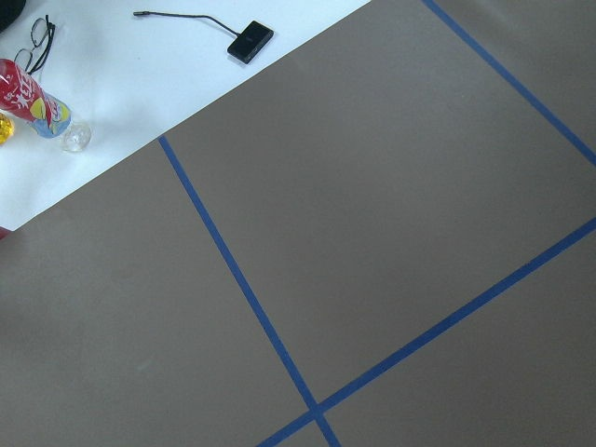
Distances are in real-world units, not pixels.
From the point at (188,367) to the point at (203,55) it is 0.449 metres.
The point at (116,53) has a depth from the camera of 0.672 metres.
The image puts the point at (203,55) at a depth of 0.653 metres.
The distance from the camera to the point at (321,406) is 0.451 metres.
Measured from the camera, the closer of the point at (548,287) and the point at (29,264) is the point at (548,287).
